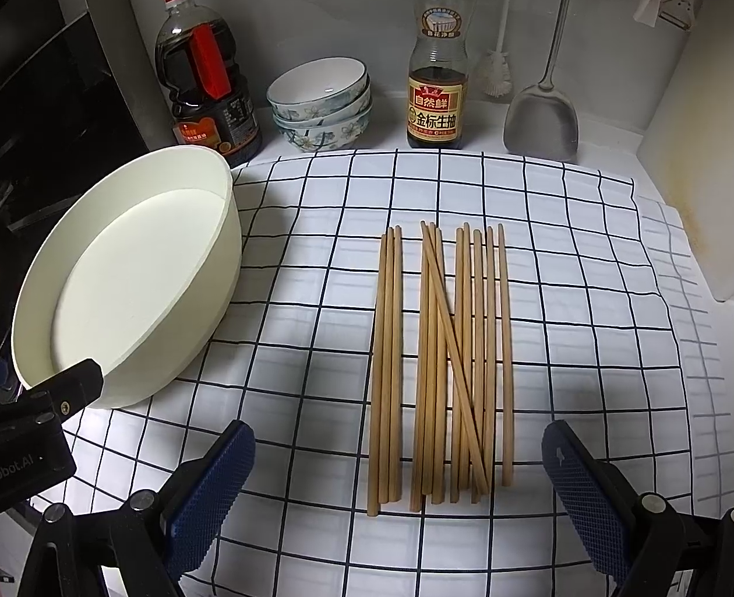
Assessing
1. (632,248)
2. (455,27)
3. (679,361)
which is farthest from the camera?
(632,248)

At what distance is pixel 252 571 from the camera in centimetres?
18.5

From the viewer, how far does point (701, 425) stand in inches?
7.89

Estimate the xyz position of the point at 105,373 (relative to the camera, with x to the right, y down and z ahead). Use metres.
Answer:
(-0.180, 0.045, 0.194)

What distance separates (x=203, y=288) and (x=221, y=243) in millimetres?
37

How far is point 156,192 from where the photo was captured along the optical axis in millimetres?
376

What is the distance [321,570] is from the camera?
0.186 metres

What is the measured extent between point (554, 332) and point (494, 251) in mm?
94

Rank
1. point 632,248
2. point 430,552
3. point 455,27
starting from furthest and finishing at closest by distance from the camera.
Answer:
point 632,248
point 455,27
point 430,552

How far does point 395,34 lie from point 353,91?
0.119m

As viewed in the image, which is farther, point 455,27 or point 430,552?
point 455,27

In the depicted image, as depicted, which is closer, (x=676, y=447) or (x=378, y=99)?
(x=676, y=447)

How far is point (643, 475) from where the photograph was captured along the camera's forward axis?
0.192 metres

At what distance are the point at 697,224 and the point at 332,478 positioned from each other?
18.97 inches

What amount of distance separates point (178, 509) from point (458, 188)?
1.190 feet

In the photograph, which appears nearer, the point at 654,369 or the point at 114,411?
the point at 654,369

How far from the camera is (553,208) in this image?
0.339m

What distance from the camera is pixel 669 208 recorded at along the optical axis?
322 millimetres

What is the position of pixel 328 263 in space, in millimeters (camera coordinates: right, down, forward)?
(-35, -31, 324)

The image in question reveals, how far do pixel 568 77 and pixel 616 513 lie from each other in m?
0.507

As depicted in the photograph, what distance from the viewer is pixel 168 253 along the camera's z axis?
324 mm

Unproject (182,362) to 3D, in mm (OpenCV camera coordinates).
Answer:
(-147, 47, 255)

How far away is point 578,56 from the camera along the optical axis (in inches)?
12.85
